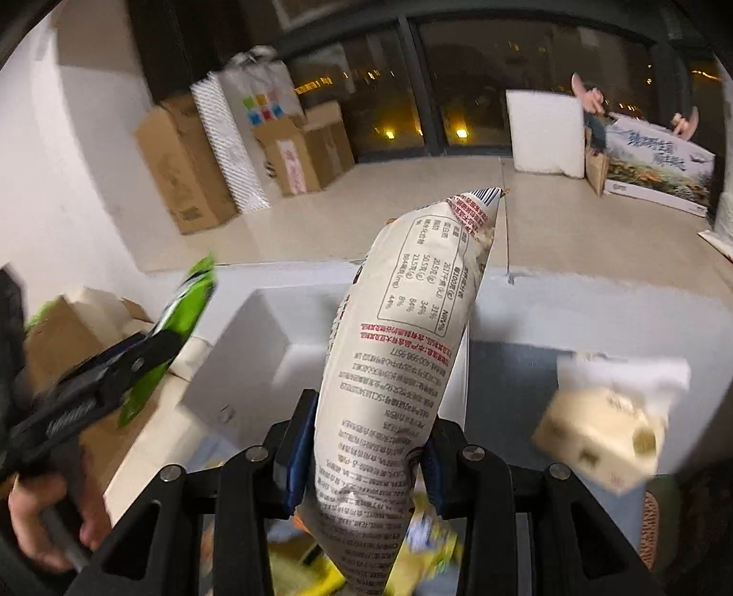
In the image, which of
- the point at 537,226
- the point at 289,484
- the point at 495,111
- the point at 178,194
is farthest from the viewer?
the point at 178,194

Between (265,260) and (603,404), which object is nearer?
(603,404)

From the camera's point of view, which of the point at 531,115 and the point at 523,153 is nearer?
the point at 531,115

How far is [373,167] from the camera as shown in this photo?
0.766 metres

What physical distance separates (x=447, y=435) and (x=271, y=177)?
764mm

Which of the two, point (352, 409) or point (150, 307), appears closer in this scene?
point (352, 409)

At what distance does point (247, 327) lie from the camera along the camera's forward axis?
38.2 centimetres

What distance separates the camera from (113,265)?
77.2 centimetres

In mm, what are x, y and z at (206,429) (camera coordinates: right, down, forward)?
(-186, 149, 282)

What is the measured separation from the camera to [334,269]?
39.1 cm

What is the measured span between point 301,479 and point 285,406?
332mm

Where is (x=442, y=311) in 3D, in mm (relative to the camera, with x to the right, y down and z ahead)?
(22, 4, 84)

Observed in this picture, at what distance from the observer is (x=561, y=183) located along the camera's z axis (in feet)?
1.500

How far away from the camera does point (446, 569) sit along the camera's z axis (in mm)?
165

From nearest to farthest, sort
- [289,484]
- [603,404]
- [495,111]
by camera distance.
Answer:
[289,484] < [603,404] < [495,111]

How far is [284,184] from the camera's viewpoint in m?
0.714

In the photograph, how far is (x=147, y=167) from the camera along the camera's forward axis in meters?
0.643

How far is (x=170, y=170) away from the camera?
0.623m

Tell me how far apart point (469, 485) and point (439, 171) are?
2.181ft

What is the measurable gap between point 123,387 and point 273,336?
1.054ft

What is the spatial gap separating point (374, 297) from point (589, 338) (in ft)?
1.153

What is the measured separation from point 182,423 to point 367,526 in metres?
0.885

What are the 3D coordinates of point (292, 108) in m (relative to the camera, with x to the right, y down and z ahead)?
(-0.218, -0.583, 0.746)
